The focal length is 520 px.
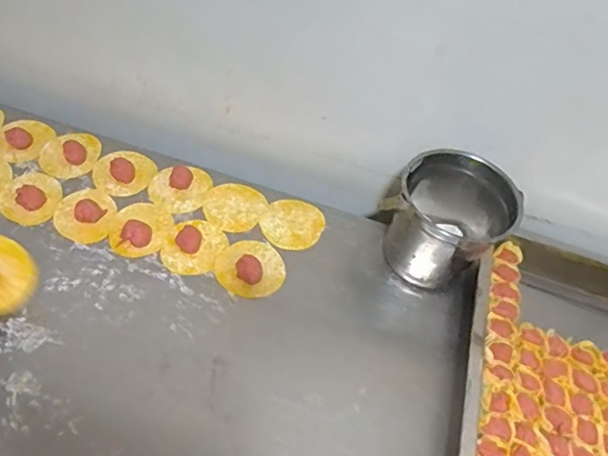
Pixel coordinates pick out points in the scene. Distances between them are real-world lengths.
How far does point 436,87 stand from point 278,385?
41.0cm

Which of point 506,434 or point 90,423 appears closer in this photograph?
point 90,423

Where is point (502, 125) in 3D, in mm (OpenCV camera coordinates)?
(241, -127, 680)

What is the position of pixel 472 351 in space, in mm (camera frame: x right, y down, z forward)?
(183, 136, 618)

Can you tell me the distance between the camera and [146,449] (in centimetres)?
53.0

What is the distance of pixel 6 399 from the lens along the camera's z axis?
1.736 ft

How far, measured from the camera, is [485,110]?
2.215 ft

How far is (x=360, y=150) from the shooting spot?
74.5 cm

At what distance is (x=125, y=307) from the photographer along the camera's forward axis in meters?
0.613

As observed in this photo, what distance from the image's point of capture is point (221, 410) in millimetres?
567

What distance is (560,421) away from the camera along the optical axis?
0.601 metres

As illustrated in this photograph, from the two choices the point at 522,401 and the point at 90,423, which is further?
the point at 522,401

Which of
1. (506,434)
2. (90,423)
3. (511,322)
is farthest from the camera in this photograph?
(511,322)

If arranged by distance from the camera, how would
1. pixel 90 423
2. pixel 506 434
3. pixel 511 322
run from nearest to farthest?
1. pixel 90 423
2. pixel 506 434
3. pixel 511 322

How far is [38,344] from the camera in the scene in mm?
569

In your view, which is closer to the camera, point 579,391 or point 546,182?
point 579,391

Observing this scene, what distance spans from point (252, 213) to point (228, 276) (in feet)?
0.347

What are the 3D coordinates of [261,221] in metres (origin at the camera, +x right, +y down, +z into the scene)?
(-0.060, -0.009, 0.716)

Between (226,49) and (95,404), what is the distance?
0.443 meters

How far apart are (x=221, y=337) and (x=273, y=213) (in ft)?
0.636

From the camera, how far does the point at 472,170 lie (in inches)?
25.72

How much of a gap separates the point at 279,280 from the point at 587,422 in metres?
0.358

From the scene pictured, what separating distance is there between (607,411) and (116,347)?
1.761ft
